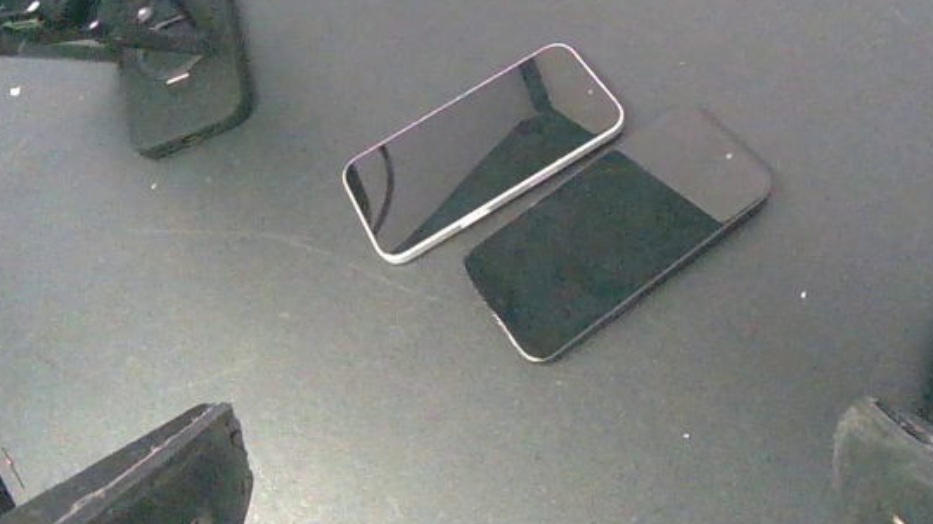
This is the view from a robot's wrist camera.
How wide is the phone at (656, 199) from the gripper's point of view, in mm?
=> 69 millimetres
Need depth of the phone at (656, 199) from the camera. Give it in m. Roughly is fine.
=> 0.33 metres
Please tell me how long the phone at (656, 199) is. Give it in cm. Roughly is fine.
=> 15 centimetres
